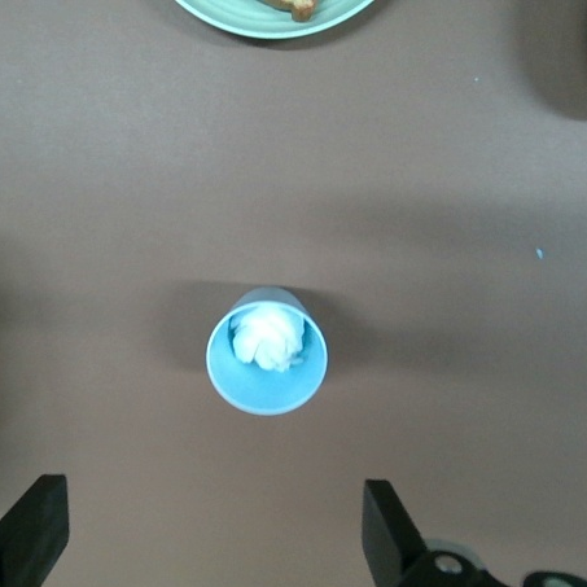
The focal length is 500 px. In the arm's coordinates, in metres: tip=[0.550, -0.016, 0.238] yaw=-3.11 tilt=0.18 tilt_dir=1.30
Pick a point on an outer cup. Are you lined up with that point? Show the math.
Outer cup: at (257, 391)
Where the gripper would land: (248, 330)
Offset right in the image ≈ 0.006 m
Offset up in the image ≈ -0.039 m
Image right, in the arm's axes = (cos(yaw), sin(yaw)) = (cos(-3.11), sin(-3.11)) = (-1.000, -0.032)
Image up, in the arm's axes = (-sin(yaw), cos(yaw)) = (0.032, -1.000)
Move = offset right × image right + offset up × image up = 0.006 × (-1.000, -0.032) + (-0.039) × (0.032, -1.000) = (-0.007, 0.039) m
Goal = tip + move = (0.550, -0.016) + (-0.007, 0.039) = (0.543, 0.023) m
Length of the move = √((-0.007)² + 0.039²) = 0.040 m
Lined up (within 0.02 m)? 0.040 ≥ 0.02, so no
